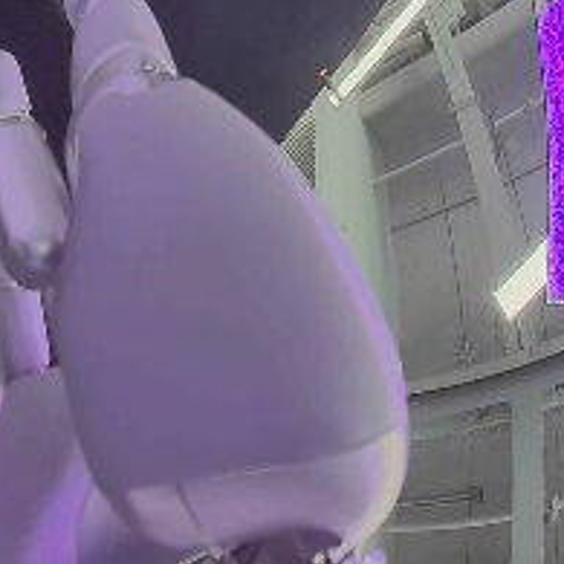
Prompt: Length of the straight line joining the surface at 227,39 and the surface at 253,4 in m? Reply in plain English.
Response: roughly 0.11 metres

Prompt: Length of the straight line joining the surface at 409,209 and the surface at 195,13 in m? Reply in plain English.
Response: roughly 2.41 metres

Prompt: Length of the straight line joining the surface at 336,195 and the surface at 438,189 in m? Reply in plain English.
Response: roughly 1.00 metres

